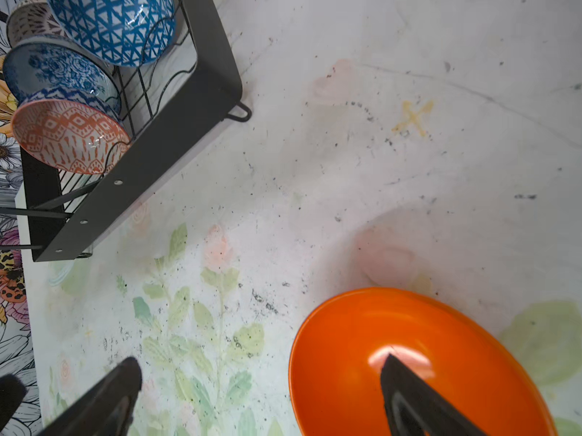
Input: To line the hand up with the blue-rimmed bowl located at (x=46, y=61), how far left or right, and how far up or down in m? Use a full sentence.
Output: Pointing the fingers straight at the blue-rimmed bowl located at (x=46, y=61) calls for a shift of 0.265 m to the left and 0.129 m up.
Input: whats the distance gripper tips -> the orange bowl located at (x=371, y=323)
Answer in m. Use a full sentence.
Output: The orange bowl located at (x=371, y=323) sits 0.090 m from the gripper's fingertips.
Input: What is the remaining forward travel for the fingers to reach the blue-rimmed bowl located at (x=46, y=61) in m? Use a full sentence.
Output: The approach-axis offset between the TCP and the blue-rimmed bowl located at (x=46, y=61) is 0.310 m.
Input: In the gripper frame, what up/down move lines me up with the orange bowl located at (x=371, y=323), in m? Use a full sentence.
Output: In gripper coordinates, the vertical correction needed to align with the orange bowl located at (x=371, y=323) is 0.027 m down.
